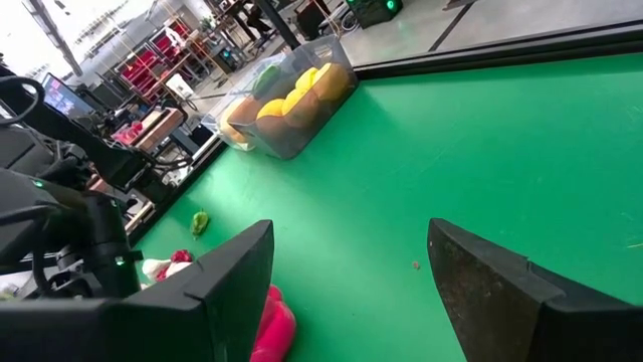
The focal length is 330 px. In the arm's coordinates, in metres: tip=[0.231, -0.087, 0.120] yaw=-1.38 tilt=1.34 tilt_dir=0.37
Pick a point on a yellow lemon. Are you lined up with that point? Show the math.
Yellow lemon: at (306, 79)
Spot straight below the gripper: below the picture
Gap right in the picture ≈ -0.091 m
Gap up in the picture ≈ 0.427 m
Picture right, in the arm's axes = (cos(yaw), sin(yaw)) = (cos(-1.38), sin(-1.38)) = (0.190, -0.982)
Picture up, in the arm's axes = (-sin(yaw), cos(yaw)) = (0.982, 0.190)
Move = gap right * picture right + gap up * picture up = -0.091 * (0.190, -0.982) + 0.427 * (0.982, 0.190) = (0.402, 0.170) m
Goal = tip + move = (0.231, -0.087) + (0.402, 0.170) = (0.633, 0.083) m
Distance to move = sqrt(0.402^2 + 0.170^2) = 0.436 m
Lined up (within 0.02 m)? 0.436 >= 0.02, so no
